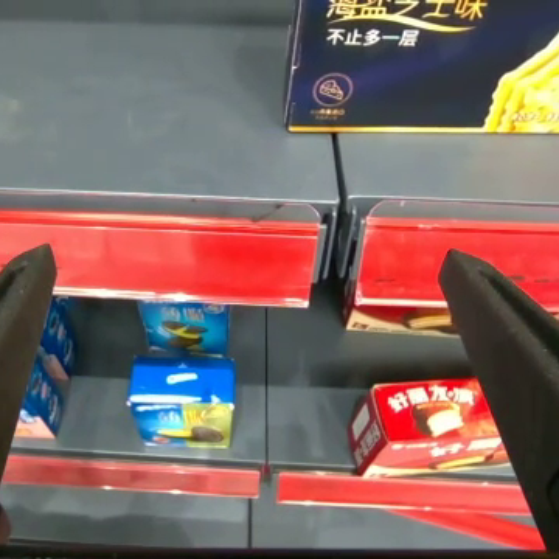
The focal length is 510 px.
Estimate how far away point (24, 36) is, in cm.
28.7
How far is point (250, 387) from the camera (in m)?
0.600
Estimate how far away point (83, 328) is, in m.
0.636
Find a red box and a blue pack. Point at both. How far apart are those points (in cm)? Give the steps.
Red box: pixel (423, 432), depth ≈ 45.9 cm
Blue pack: pixel (180, 395), depth ≈ 46.4 cm
Offset in the image plane ≈ 22.3 cm
Depth offset = 46.4 - 45.9 = 0.5 cm
Distance = √(offset in the image plane² + depth offset²) = √(22.3² + 0.5²) = 22.3 cm
